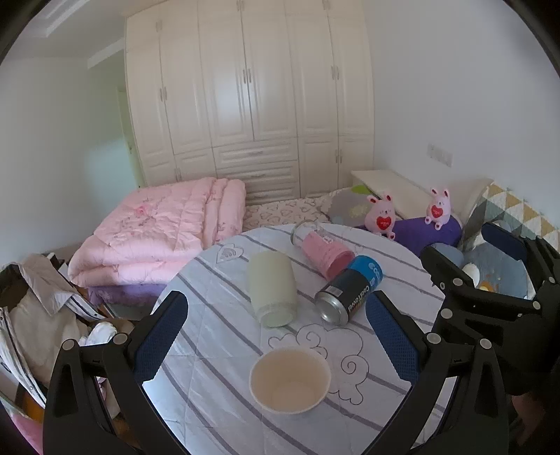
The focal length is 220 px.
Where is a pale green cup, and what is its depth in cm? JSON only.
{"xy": [271, 289], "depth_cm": 29.7}
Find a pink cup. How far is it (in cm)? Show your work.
Pixel: (324, 252)
Edge pixels: (308, 258), (331, 236)
Size in the image = √((331 - 308)² + (258 - 236)²) = 32 px
True size ≈ 5.7 cm
Distance = focal length · true size / size in the image = 220 · 5.7 / 32 = 39.2 cm
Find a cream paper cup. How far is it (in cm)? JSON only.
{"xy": [289, 380], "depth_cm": 21.3}
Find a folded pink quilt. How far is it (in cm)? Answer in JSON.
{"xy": [158, 242], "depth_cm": 82.2}
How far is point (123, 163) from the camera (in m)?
2.681
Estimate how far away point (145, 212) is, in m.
1.103
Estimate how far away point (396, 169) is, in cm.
157.7
